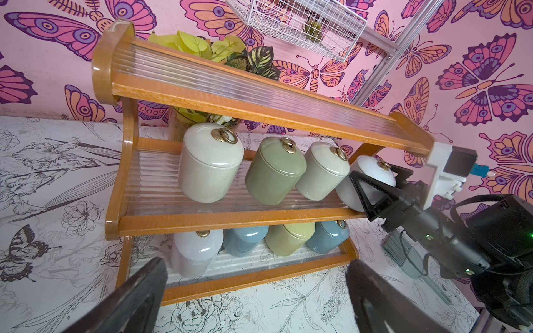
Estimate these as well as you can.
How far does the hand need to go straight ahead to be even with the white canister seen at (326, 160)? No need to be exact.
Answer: 0.20 meters
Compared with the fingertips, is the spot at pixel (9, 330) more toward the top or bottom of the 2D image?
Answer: bottom
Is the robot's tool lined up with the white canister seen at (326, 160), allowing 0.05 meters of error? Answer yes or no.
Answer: no
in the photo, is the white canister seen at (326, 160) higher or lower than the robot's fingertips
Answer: higher
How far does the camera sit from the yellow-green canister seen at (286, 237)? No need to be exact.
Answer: 0.36 meters
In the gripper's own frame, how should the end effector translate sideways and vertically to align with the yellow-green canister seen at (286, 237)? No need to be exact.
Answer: right by 0.05 meters, then down by 0.19 meters
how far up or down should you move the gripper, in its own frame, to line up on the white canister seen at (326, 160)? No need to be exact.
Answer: down by 0.04 meters
